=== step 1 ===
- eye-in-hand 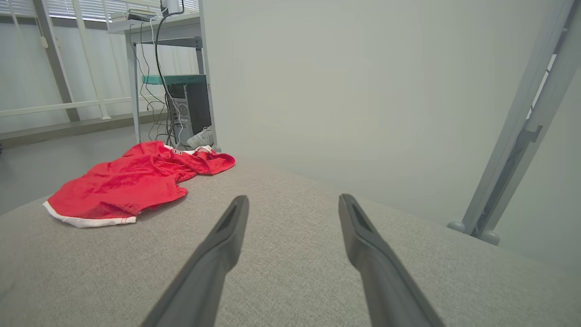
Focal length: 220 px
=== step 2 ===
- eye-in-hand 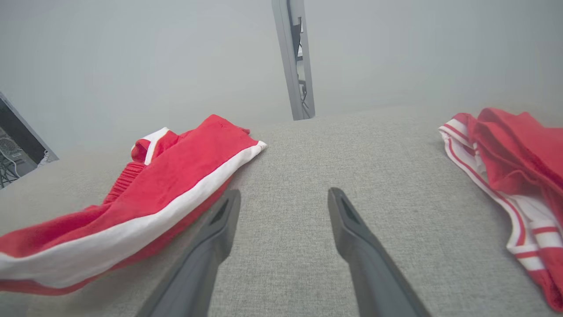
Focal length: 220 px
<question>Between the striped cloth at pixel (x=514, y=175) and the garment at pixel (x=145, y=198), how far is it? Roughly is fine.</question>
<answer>Somewhere around 275 mm.</answer>
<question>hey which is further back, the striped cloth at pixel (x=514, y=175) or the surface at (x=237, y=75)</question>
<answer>Farther: the surface at (x=237, y=75)</answer>
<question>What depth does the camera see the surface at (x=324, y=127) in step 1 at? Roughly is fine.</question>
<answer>Looks like 692 mm.</answer>
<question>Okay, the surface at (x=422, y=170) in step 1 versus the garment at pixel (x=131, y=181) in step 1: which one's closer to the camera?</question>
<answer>The garment at pixel (x=131, y=181) in step 1.</answer>
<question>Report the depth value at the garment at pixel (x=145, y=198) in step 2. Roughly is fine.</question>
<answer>173 mm, roughly.</answer>
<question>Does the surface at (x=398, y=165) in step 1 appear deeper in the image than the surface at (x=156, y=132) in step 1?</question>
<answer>No.</answer>
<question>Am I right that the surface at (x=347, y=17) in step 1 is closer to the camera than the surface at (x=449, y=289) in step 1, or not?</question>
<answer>No.</answer>
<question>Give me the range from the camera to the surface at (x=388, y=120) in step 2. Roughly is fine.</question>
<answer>Around 313 mm.</answer>
